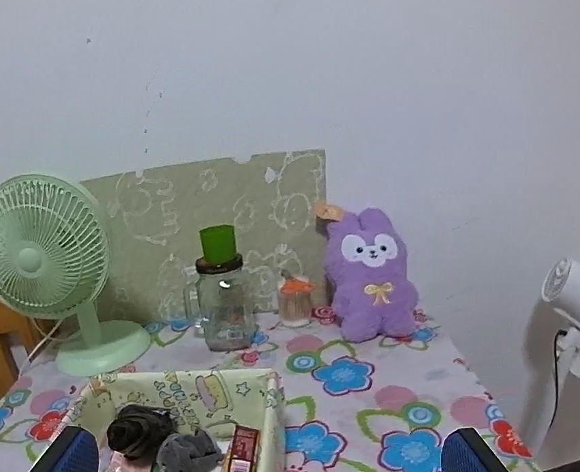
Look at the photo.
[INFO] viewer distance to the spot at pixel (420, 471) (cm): 35
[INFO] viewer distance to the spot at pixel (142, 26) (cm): 63
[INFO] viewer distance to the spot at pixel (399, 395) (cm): 47
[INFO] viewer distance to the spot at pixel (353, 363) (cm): 56
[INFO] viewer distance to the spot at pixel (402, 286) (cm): 63
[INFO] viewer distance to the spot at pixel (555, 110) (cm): 71
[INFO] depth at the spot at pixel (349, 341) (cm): 62
